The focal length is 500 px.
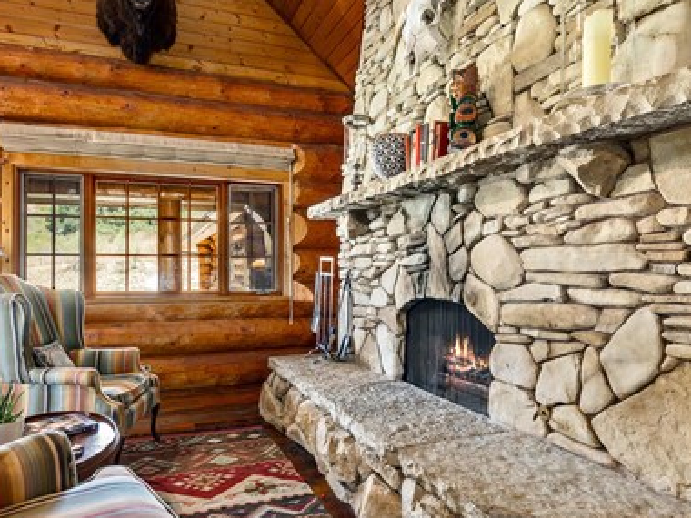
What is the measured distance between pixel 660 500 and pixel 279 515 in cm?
155

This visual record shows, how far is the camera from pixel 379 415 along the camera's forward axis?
246cm

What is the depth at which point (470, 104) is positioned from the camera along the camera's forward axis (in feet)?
8.16

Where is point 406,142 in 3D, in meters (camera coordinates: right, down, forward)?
(0.33, -0.66, 2.91)

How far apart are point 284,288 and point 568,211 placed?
9.72 ft

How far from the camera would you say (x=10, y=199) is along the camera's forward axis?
3.63m

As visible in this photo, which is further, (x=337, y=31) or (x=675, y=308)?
(x=337, y=31)

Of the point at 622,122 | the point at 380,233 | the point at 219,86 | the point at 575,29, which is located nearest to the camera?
the point at 622,122

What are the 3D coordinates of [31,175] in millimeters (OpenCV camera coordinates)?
(-2528, -669, 3824)

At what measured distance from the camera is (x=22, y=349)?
104 inches

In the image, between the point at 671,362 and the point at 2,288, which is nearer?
the point at 671,362

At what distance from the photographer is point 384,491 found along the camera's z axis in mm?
2139

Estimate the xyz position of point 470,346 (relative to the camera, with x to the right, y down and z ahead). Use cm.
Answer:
(63, 46, 266)

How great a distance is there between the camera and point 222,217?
14.6 feet

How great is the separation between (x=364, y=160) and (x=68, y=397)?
7.98 ft

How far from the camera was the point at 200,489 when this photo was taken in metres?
2.57

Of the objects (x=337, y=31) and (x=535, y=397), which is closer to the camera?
(x=535, y=397)

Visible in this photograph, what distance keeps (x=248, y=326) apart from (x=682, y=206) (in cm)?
334

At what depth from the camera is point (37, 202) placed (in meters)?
3.87

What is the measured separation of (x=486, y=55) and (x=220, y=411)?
10.5ft

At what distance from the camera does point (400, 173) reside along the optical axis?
2821mm

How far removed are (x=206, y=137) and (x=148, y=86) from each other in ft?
2.03

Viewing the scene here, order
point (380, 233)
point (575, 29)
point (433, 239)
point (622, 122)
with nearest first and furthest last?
1. point (622, 122)
2. point (575, 29)
3. point (433, 239)
4. point (380, 233)
